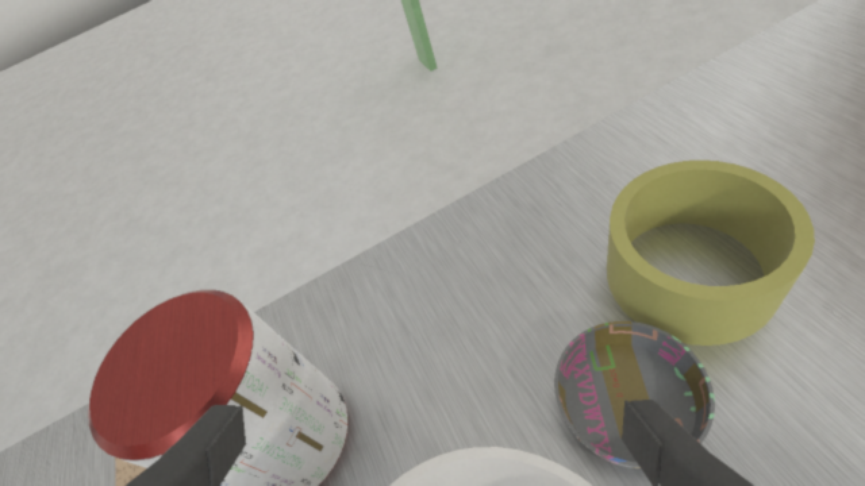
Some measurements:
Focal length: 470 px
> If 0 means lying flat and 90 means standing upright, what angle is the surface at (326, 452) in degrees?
90 degrees.
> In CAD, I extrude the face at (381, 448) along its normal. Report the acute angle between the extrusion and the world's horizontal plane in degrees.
90 degrees.
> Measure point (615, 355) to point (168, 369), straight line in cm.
22 cm.
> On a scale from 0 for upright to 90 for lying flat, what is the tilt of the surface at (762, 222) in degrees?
0 degrees.
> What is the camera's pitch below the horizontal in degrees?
50 degrees.
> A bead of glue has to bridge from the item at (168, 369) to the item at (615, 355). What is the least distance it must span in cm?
12 cm.
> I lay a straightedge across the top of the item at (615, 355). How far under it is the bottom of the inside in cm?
2 cm.
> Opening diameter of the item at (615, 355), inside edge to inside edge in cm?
7 cm.
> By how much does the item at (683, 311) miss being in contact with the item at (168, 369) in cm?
17 cm.
